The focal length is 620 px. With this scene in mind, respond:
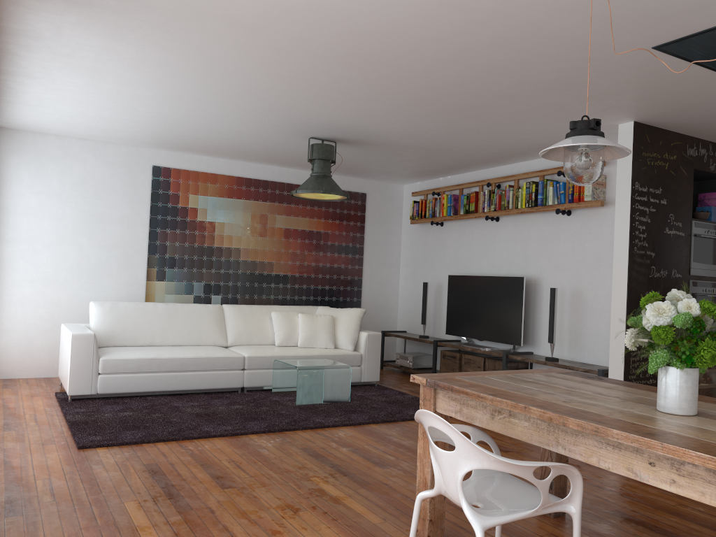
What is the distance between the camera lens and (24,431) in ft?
14.0

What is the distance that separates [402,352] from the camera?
8.42 meters

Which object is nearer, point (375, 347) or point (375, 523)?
point (375, 523)

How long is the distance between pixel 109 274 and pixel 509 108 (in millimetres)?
4501

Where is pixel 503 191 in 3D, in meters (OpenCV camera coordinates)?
(1.57, -0.83, 6.67)

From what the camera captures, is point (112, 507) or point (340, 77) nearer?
point (112, 507)

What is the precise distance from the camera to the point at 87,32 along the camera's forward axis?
3576mm

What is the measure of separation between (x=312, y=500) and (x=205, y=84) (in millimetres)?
2939

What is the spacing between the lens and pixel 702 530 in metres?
3.07

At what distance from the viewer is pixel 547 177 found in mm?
6321

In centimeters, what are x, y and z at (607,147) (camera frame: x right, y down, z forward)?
(109, -53, 270)

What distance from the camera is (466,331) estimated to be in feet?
22.9

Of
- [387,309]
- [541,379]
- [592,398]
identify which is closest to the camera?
[592,398]

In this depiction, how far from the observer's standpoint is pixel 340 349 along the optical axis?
6.66 metres

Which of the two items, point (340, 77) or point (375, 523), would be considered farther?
point (340, 77)

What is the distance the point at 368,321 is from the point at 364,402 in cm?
260

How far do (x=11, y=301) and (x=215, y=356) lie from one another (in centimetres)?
224

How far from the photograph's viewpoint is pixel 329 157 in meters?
5.92

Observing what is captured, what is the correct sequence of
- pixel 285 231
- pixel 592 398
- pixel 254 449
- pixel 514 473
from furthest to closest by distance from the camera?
pixel 285 231
pixel 254 449
pixel 592 398
pixel 514 473

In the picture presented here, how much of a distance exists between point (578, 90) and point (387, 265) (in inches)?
180

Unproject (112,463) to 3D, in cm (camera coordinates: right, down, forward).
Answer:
(-145, 116, 368)

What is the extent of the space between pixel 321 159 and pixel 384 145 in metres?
0.69

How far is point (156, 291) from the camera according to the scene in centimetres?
693
